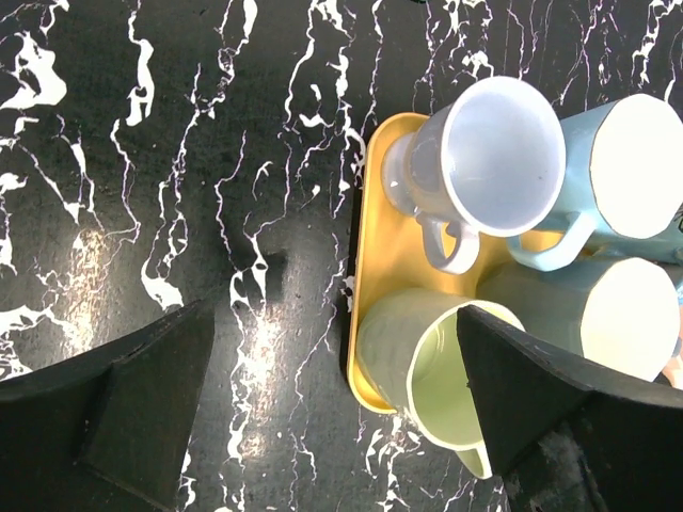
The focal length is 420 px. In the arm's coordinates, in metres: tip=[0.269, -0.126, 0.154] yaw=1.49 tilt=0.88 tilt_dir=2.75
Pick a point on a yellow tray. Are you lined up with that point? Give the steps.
Yellow tray: at (392, 264)
Going straight down, the gripper lands at: (266, 279)
Error right in the picture ≈ 0.093 m
Error up in the picture ≈ 0.011 m
Picture right, in the arm's axes = (cos(yaw), sin(yaw)) = (cos(1.49), sin(1.49)) = (0.081, 0.997)
Picture up, in the arm's axes = (-sin(yaw), cos(yaw)) = (-0.997, 0.081)
Move = error right * picture right + error up * picture up = 0.093 * (0.081, 0.997) + 0.011 * (-0.997, 0.081) = (-0.003, 0.094) m
New position = tip + move = (0.269, -0.126) + (-0.003, 0.094) = (0.266, -0.032) m
Length of the move = sqrt((-0.003)^2 + 0.094^2) = 0.094 m
Lined up (within 0.02 m)? 0.094 >= 0.02, so no
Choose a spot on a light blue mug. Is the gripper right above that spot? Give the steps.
Light blue mug: at (622, 187)
Going straight down, the gripper lands at: (266, 279)
Error right in the picture ≈ 0.187 m
Error up in the picture ≈ 0.060 m
Picture right, in the arm's axes = (cos(yaw), sin(yaw)) = (cos(1.49), sin(1.49)) = (0.081, 0.997)
Picture up, in the arm's axes = (-sin(yaw), cos(yaw)) = (-0.997, 0.081)
Move = error right * picture right + error up * picture up = 0.187 * (0.081, 0.997) + 0.060 * (-0.997, 0.081) = (-0.045, 0.191) m
New position = tip + move = (0.269, -0.126) + (-0.045, 0.191) = (0.224, 0.065) m
Length of the move = sqrt((-0.045)^2 + 0.191^2) = 0.196 m
Lined up (within 0.02 m)? 0.196 >= 0.02, so no
